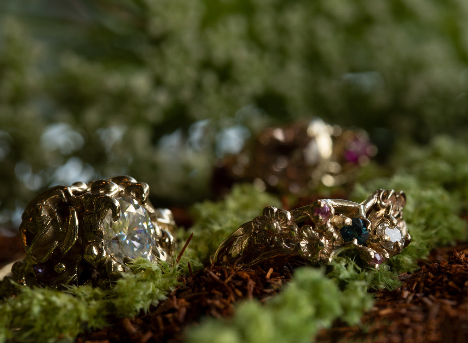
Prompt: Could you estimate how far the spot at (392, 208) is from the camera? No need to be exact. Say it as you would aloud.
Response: six centimetres

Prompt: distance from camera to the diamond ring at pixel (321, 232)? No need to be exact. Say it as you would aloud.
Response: six centimetres

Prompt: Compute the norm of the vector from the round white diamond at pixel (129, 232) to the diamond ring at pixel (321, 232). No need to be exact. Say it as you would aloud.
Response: two centimetres

